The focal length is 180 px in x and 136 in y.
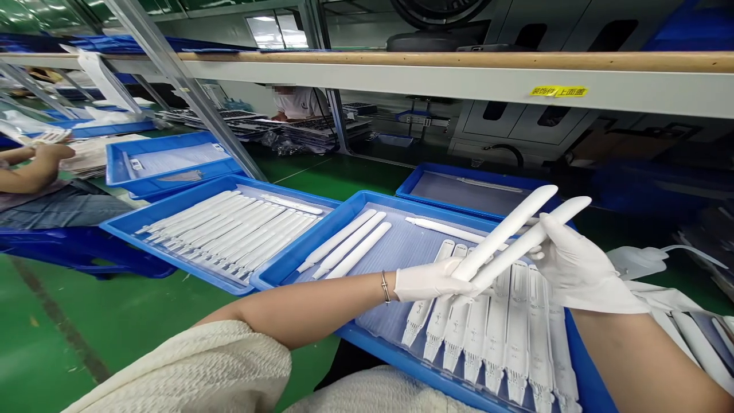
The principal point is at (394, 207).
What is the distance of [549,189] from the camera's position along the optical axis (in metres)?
0.265

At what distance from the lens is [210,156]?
0.911 metres

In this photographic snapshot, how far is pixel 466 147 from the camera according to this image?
137.3 centimetres

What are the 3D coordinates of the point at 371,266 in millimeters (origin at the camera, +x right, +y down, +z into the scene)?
(-51, 179, 405)

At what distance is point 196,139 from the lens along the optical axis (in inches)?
38.11

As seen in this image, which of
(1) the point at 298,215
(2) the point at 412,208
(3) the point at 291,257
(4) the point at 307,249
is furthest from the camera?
(1) the point at 298,215

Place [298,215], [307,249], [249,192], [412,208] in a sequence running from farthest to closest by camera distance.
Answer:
[249,192], [298,215], [412,208], [307,249]

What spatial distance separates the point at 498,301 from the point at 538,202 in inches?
10.53

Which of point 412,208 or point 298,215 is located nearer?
point 412,208

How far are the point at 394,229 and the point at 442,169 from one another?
0.535 metres

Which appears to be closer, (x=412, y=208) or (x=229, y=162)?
(x=412, y=208)

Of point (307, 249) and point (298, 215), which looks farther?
point (298, 215)

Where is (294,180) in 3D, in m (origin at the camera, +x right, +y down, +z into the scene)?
(-0.596, -0.210, 1.072)

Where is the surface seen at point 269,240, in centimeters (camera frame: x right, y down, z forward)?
(-37.1, 13.6, 53.5)

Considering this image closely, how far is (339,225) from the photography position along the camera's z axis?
1.609 feet

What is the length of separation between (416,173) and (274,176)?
76.8cm

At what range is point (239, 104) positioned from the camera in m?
4.162

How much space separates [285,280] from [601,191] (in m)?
1.248

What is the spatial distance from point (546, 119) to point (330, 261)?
285.6 cm

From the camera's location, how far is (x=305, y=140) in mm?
1084

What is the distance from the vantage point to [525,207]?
0.271 m

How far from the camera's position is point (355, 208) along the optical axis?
1.775 feet

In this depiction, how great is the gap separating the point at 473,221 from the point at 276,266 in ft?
1.615
